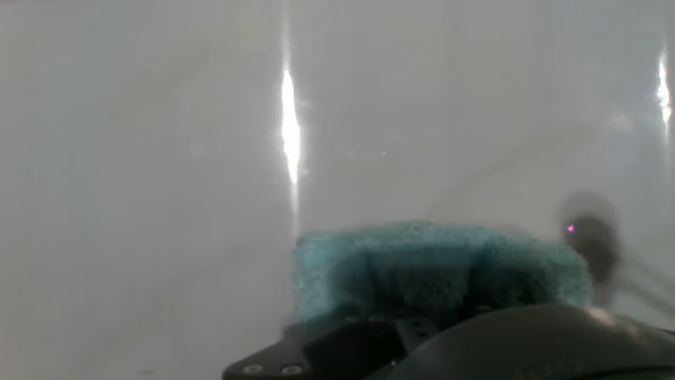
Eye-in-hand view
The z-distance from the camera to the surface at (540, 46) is 23.4 cm.
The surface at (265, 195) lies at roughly 22.7 cm from the camera.
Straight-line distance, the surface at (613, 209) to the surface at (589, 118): 4.6 cm.
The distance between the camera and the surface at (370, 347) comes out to 12.8 cm.
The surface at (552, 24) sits 23.4 cm from the camera.
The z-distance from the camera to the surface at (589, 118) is 23.5 cm.
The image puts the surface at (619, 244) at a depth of 23.6 cm.
